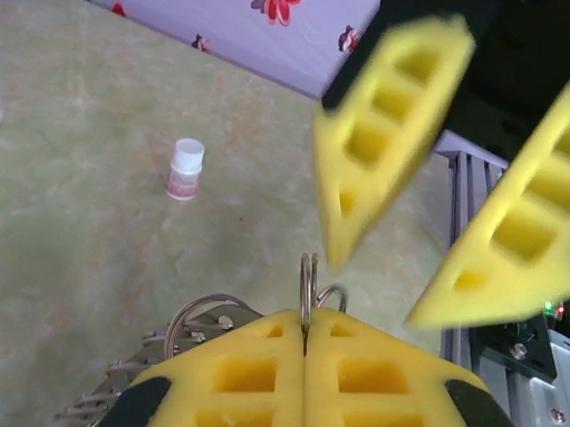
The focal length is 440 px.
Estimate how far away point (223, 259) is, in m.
0.36
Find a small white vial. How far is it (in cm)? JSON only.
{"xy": [186, 162], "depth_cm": 38.0}
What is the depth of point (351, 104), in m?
0.11
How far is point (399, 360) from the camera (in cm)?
6.9
